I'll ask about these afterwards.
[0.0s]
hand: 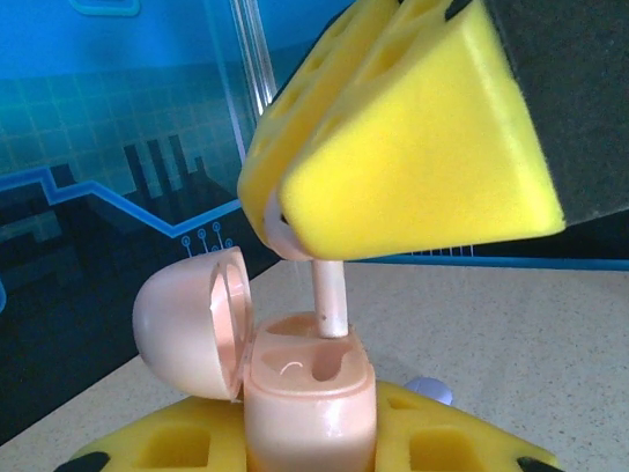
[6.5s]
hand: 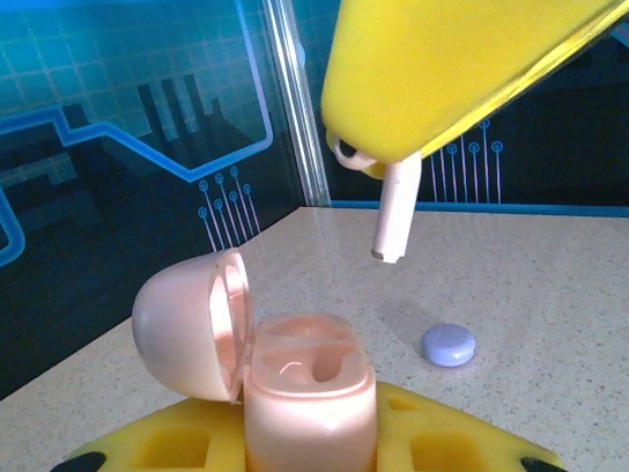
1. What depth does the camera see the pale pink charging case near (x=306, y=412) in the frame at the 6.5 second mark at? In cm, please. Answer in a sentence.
Measured from the camera, the pale pink charging case near (x=306, y=412) in the frame at the 6.5 second mark is 5.7 cm away.
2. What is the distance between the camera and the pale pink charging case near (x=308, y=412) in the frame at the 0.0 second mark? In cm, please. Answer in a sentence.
Relative to the camera, the pale pink charging case near (x=308, y=412) in the frame at the 0.0 second mark sits at a depth of 5.9 cm.
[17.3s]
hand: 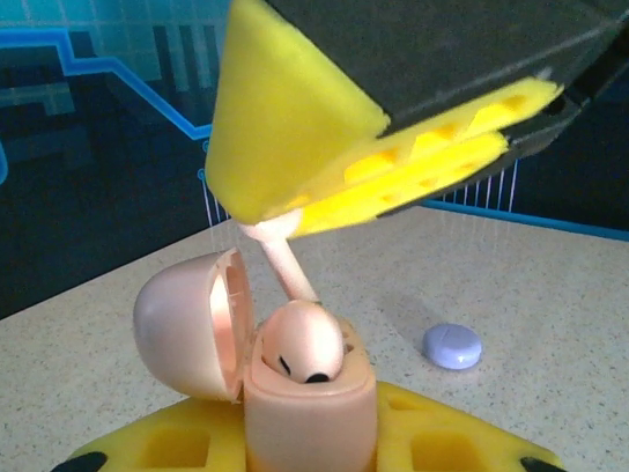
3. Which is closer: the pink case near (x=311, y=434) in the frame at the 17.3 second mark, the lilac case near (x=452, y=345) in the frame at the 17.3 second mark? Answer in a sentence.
Between the pink case near (x=311, y=434) in the frame at the 17.3 second mark and the lilac case near (x=452, y=345) in the frame at the 17.3 second mark, the one more in the foreground is the pink case.
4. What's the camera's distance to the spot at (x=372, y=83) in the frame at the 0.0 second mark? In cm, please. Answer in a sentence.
Looking through the camera, the spot at (x=372, y=83) in the frame at the 0.0 second mark is about 6.6 cm away.
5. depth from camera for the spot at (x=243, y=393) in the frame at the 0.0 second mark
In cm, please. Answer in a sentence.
The camera sees the spot at (x=243, y=393) in the frame at the 0.0 second mark at a depth of 6.9 cm.
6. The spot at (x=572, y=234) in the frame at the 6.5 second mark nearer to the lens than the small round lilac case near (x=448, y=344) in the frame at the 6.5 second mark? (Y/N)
N.
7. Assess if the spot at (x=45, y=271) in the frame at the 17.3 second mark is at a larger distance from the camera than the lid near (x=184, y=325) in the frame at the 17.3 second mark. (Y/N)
Y.
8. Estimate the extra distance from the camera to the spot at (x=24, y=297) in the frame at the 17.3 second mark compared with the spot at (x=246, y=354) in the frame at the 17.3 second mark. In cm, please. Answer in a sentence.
The depth offset of the spot at (x=24, y=297) in the frame at the 17.3 second mark relative to the spot at (x=246, y=354) in the frame at the 17.3 second mark is 44.3 cm.
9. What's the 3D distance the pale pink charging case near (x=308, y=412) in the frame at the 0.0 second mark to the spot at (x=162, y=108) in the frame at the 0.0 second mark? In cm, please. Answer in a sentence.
The distance from the pale pink charging case near (x=308, y=412) in the frame at the 0.0 second mark to the spot at (x=162, y=108) in the frame at the 0.0 second mark is 73.4 cm.
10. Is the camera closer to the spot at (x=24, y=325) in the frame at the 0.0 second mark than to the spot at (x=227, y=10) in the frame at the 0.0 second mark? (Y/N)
Y.
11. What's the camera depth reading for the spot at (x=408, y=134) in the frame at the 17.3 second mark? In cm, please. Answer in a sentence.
The spot at (x=408, y=134) in the frame at the 17.3 second mark sits 7.3 cm from the camera.
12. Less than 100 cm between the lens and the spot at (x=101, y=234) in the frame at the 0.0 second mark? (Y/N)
Y.
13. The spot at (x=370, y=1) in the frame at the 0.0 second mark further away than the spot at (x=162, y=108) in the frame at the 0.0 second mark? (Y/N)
N.
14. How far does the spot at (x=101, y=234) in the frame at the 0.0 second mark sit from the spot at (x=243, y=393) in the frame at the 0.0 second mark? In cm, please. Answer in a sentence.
As the crow flies, the spot at (x=243, y=393) in the frame at the 0.0 second mark to the spot at (x=101, y=234) in the frame at the 0.0 second mark is 62.7 cm.
